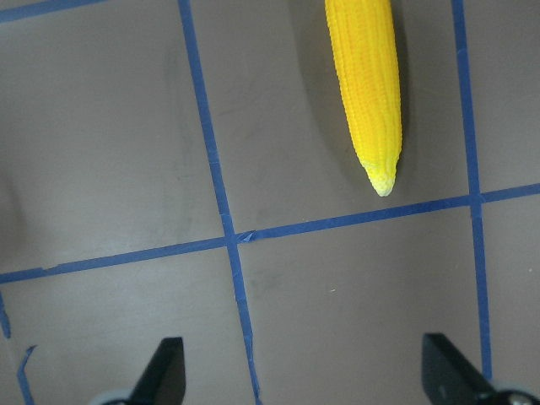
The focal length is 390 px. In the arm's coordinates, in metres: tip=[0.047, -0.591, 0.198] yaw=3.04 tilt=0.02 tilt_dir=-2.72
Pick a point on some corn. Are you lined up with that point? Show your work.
Corn: pixel (360, 27)
Spot straight below the gripper: (282, 240)
Offset right in the picture: about 0.063 m
Offset up in the picture: about 0.179 m
Picture right, in the arm's axes = (cos(yaw), sin(yaw)) = (cos(3.04), sin(3.04)) = (-0.995, 0.101)
Picture up, in the arm's axes = (-sin(yaw), cos(yaw)) = (-0.101, -0.995)
Move = offset right * picture right + offset up * picture up = 0.063 * (-0.995, 0.101) + 0.179 * (-0.101, -0.995) = (-0.081, -0.172) m
New position = tip + move = (0.047, -0.591) + (-0.081, -0.172) = (-0.034, -0.763) m
Length of the move = sqrt((-0.081)^2 + (-0.172)^2) = 0.190 m
Lined up (within 0.02 m)? 0.190 >= 0.02, so no
